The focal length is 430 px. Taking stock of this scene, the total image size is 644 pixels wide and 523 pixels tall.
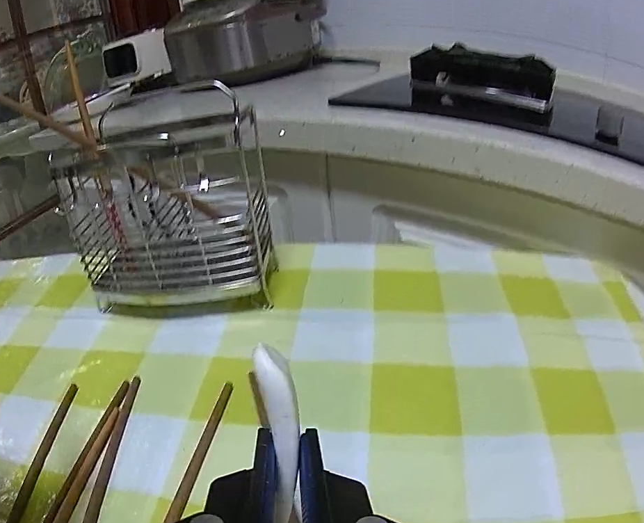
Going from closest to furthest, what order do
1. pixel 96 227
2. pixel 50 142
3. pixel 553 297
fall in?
pixel 96 227 < pixel 553 297 < pixel 50 142

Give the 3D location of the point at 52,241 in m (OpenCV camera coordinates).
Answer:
(-0.793, -0.090, 1.100)

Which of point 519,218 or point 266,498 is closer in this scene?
point 266,498

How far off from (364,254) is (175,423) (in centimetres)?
23.1

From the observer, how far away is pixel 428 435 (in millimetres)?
229

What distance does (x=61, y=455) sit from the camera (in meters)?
0.220

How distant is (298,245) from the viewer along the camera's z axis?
421mm

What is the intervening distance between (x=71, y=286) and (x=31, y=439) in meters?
0.202

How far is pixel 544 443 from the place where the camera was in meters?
0.216

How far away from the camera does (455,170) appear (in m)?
0.410

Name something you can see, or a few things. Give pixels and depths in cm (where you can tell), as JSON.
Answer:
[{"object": "cooker", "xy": [238, 33], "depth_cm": 72.0}, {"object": "wire utensil rack", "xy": [176, 213]}, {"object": "white counter", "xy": [524, 137], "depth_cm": 40.2}, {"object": "stove", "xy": [482, 74], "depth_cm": 55.0}, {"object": "table", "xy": [489, 408], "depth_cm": 24.3}]

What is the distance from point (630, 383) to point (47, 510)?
40.4 centimetres

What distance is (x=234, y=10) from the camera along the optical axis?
69.2 centimetres

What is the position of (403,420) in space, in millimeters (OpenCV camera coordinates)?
(50, 93, 240)

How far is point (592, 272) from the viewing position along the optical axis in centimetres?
36.5

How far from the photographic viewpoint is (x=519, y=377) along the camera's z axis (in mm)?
262

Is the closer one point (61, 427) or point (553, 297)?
point (61, 427)

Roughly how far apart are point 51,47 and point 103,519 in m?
1.253
